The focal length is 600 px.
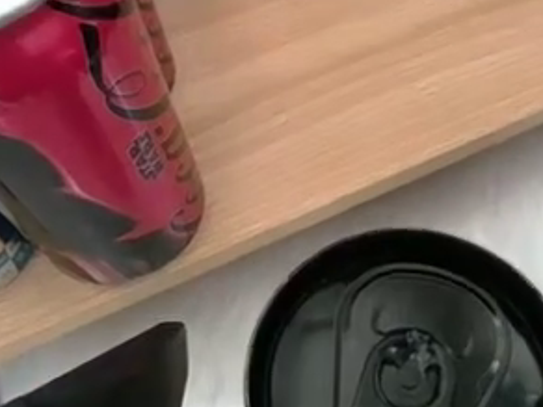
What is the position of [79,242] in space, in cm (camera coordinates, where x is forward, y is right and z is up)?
(19.2, -5.9, -1.2)

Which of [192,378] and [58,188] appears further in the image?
[192,378]

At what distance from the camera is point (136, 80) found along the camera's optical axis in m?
0.164

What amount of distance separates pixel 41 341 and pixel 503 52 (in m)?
0.229

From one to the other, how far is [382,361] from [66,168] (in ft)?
0.310

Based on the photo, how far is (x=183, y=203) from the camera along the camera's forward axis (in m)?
0.213

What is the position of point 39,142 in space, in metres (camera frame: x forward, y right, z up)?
(0.152, -0.056, 0.015)

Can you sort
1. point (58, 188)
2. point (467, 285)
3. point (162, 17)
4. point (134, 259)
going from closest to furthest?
point (467, 285) → point (58, 188) → point (134, 259) → point (162, 17)

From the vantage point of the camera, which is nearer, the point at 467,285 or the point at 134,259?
the point at 467,285

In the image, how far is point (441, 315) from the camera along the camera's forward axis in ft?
0.427

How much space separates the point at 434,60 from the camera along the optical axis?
27.1 cm

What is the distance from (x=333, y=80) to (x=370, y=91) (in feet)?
0.058

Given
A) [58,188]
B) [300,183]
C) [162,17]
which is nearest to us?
[58,188]

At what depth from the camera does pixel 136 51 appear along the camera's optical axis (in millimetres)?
162

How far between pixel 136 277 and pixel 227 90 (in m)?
0.098

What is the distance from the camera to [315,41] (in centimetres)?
28.4

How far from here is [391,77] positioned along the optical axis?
26.9 cm

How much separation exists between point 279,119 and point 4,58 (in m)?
0.141

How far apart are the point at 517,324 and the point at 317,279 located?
1.80 inches

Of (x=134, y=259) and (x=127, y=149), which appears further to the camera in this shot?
(x=134, y=259)

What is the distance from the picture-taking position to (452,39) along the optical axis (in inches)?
10.89

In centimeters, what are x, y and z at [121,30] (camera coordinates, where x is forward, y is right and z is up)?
(15.4, -3.6, 4.2)

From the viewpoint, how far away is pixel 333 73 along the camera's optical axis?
0.895 ft
